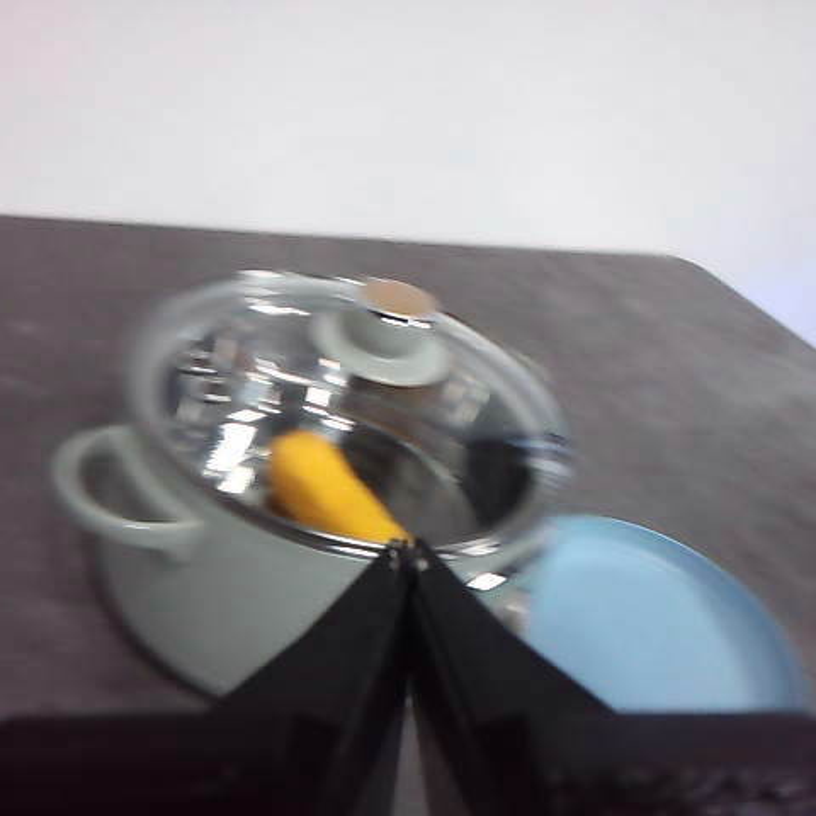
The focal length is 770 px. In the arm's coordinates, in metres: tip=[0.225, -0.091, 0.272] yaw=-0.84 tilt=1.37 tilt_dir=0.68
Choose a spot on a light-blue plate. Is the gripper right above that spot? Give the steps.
Light-blue plate: pixel (638, 616)
Spot straight below the gripper: below the image
Gap right in the image ≈ 0.232 m
Gap up in the image ≈ 0.269 m
Image right, in the arm's axes = (cos(yaw), sin(yaw)) = (cos(-0.84), sin(-0.84)) = (0.667, -0.745)
Image up, in the arm's axes = (-sin(yaw), cos(yaw)) = (0.745, 0.667)
Move = gap right × image right + gap up × image up = 0.232 × (0.667, -0.745) + 0.269 × (0.745, 0.667) = (0.355, 0.007) m
Goal = tip + move = (0.225, -0.091) + (0.355, 0.007) = (0.580, -0.084) m
Distance to move = √(0.355² + 0.007²) = 0.355 m
Lined up (within 0.02 m)? 0.355 ≥ 0.02, so no
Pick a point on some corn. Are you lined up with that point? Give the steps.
Corn: pixel (317, 485)
Spot straight below the gripper: below the image
Gap right in the image ≈ -0.004 m
Gap up in the image ≈ 0.234 m
Image right, in the arm's axes = (cos(yaw), sin(yaw)) = (cos(-0.84), sin(-0.84)) = (0.667, -0.745)
Image up, in the arm's axes = (-sin(yaw), cos(yaw)) = (0.745, 0.667)
Move = gap right × image right + gap up × image up = -0.004 × (0.667, -0.745) + 0.234 × (0.745, 0.667) = (0.172, 0.159) m
Goal = tip + move = (0.225, -0.091) + (0.172, 0.159) = (0.397, 0.068) m
Distance to move = √(0.172² + 0.159²) = 0.234 m
Lined up (within 0.02 m)? 0.234 ≥ 0.02, so no
